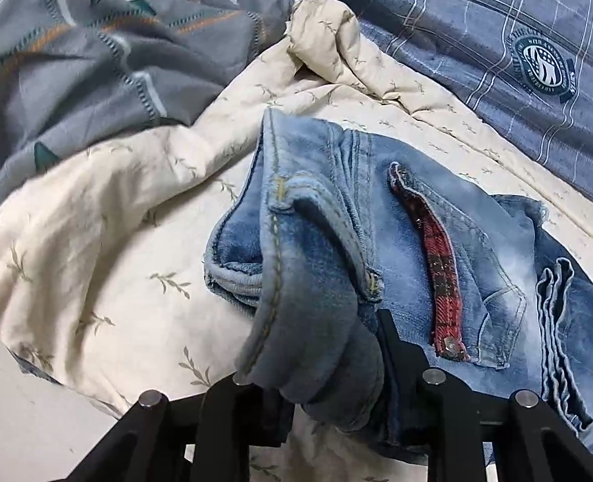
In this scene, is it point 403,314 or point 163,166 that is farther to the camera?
point 163,166

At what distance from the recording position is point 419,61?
15.75 inches

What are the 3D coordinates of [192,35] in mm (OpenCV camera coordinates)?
(-99, -180, 223)

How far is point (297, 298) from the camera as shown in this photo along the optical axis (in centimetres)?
7.3

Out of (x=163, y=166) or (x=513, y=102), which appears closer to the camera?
(x=163, y=166)

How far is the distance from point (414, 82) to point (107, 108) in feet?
1.34

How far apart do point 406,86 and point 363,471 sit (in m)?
0.45

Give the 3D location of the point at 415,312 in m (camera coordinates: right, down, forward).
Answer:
(0.056, 0.034, 0.138)

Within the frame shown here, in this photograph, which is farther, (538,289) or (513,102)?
(513,102)

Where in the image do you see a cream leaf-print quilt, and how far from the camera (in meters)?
(97, 245), 0.137 meters

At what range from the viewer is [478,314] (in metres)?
0.15

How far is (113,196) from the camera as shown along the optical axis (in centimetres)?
14.1

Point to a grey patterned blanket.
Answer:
(82, 57)

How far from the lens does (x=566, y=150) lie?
0.38m

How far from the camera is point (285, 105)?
26.4 centimetres

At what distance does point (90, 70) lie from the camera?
0.15 meters

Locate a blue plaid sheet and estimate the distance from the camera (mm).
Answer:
(463, 17), 349 mm

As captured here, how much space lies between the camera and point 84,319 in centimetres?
13.9

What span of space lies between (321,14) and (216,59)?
5.70 inches

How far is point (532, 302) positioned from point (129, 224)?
29.0 centimetres
